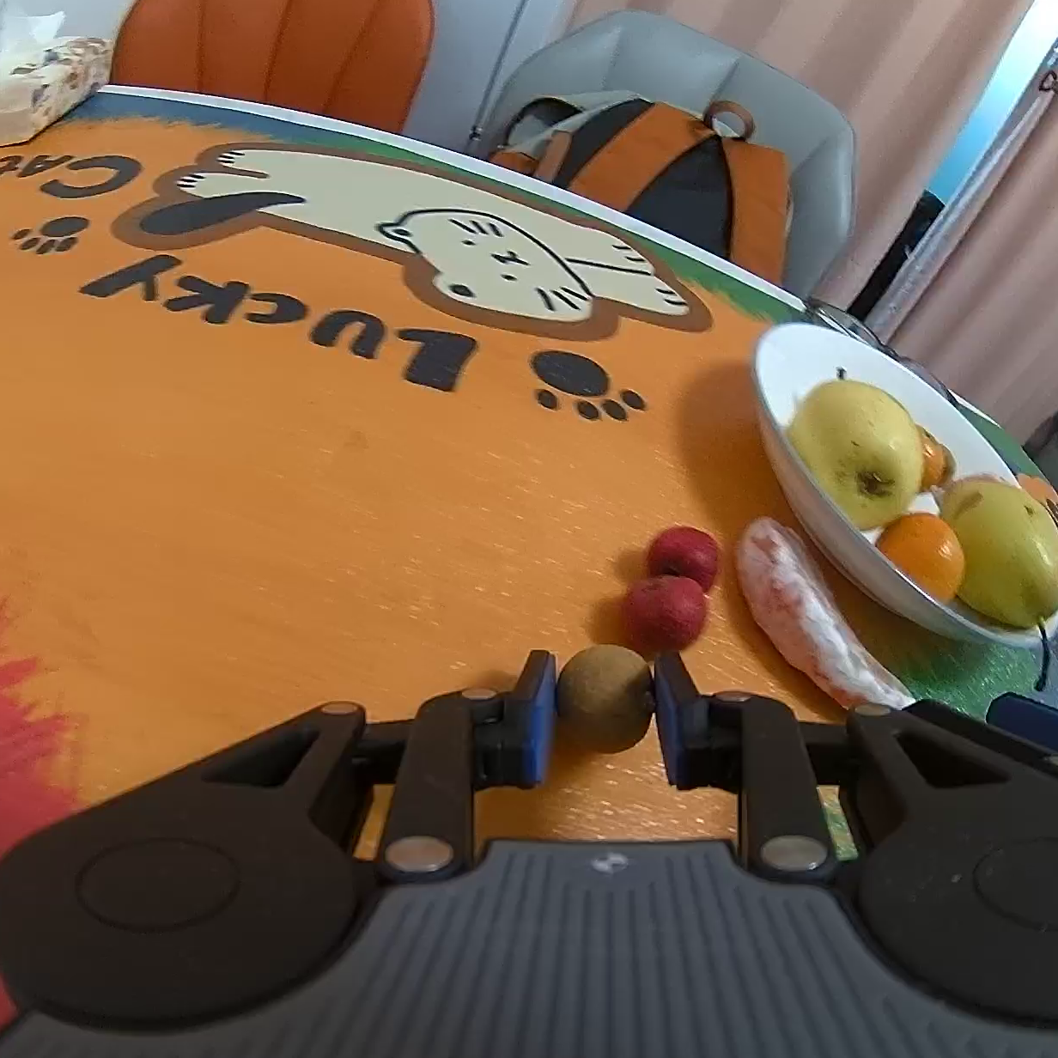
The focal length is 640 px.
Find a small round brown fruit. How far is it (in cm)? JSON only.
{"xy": [605, 680], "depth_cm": 13.7}
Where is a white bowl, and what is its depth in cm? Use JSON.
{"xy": [796, 355], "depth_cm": 31.1}
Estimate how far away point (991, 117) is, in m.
1.182
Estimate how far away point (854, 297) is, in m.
1.540
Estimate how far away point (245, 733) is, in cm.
13.1
